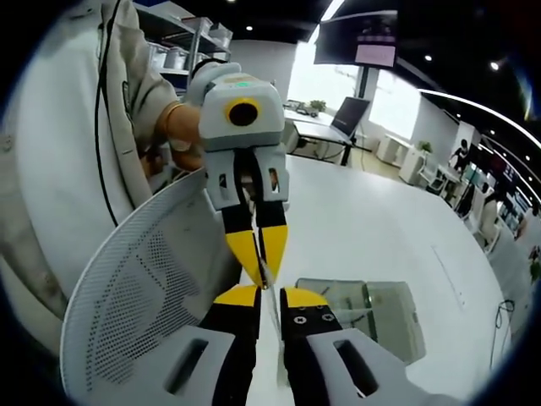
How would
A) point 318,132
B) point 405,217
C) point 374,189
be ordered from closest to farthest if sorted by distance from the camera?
point 405,217 < point 374,189 < point 318,132

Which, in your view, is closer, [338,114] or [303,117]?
[338,114]

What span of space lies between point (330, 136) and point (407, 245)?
61.8 cm

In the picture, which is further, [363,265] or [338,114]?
[338,114]

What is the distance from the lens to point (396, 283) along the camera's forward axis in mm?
256

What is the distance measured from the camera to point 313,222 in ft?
1.396

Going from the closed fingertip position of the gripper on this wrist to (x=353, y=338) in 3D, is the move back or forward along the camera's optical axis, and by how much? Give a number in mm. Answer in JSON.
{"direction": "back", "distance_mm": 76}

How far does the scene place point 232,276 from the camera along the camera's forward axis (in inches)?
11.82

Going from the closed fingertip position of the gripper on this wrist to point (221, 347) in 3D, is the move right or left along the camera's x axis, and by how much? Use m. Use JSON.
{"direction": "left", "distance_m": 0.022}

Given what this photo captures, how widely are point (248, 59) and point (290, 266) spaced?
5.143 m

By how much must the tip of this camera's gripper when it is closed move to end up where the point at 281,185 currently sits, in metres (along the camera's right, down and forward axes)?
(0.005, -0.081, 0.032)

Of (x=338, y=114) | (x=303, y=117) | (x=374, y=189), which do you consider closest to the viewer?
(x=374, y=189)

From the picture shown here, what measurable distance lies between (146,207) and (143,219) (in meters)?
0.015

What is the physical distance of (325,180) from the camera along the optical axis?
63.0cm

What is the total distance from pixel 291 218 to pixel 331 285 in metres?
0.208

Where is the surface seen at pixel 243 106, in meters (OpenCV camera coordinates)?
(-0.021, -0.076, 0.119)

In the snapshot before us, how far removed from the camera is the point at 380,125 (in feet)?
13.056

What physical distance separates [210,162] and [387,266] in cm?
40.6

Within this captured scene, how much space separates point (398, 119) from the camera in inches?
146.86

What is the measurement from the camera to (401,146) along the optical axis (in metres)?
3.527

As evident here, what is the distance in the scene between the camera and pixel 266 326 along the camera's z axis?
215mm

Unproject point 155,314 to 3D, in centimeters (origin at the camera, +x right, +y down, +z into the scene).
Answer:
(-13.1, 12.2, 14.4)

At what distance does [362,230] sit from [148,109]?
1.821ft

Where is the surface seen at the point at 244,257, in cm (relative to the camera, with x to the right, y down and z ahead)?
(-2.0, 3.8, 13.1)

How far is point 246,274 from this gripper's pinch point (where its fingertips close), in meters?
0.175

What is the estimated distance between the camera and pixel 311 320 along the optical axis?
69 mm
